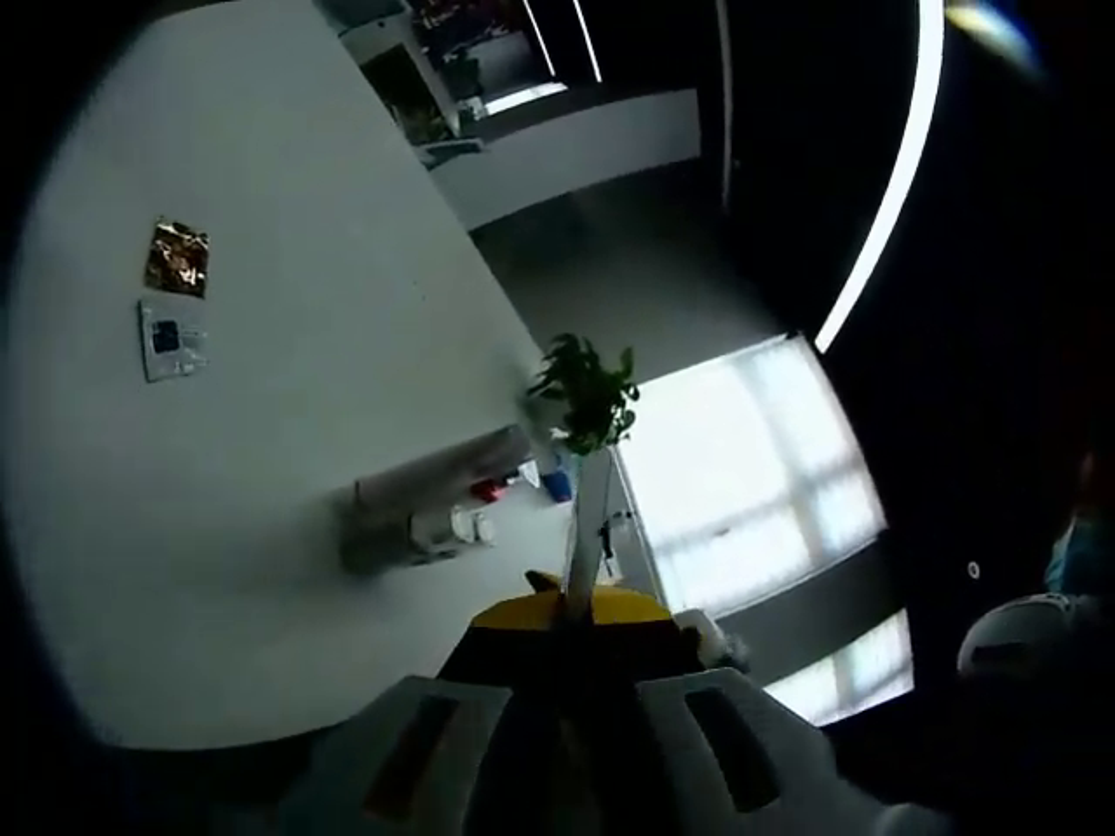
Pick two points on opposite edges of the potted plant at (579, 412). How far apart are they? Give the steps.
Real size ≈ 33.5 cm
Opposite edges: (571, 451), (594, 349)
Size in the image = √((594 - 571)² + (451 - 349)²) = 105 px
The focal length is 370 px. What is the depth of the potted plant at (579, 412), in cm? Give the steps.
Depth = focal length × real size / size in the image = 370 × 33.5 / 105 = 118.0 cm
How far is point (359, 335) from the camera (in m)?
0.389
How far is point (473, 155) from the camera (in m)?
2.222
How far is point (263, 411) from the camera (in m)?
0.220
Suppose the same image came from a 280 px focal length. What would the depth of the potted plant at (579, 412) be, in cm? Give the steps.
Depth = focal length × real size / size in the image = 280 × 33.5 / 105 = 89.3 cm
